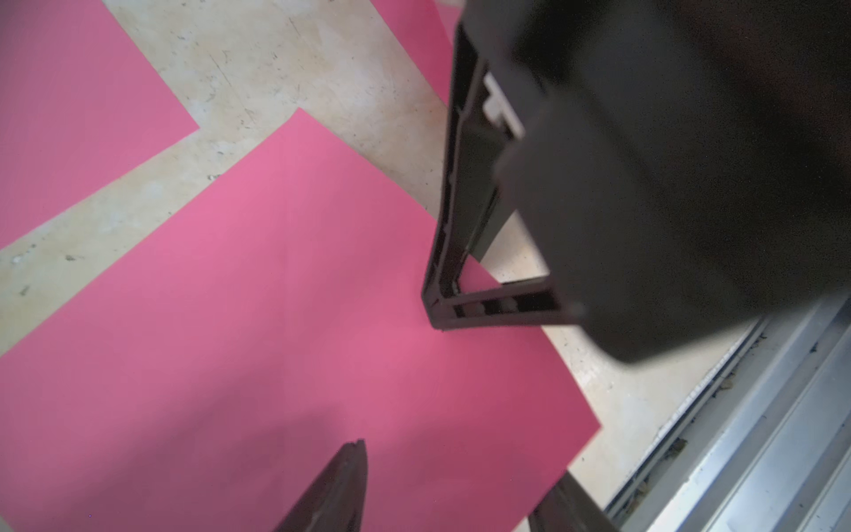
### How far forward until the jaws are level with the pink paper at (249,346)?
The pink paper at (249,346): 3.7 cm.

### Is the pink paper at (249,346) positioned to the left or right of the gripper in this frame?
For the pink paper at (249,346), it's left.

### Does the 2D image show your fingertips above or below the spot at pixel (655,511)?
The fingertips appear above the spot at pixel (655,511) in the 2D image.

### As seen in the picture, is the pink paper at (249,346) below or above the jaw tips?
The pink paper at (249,346) appears above the jaw tips in the picture.

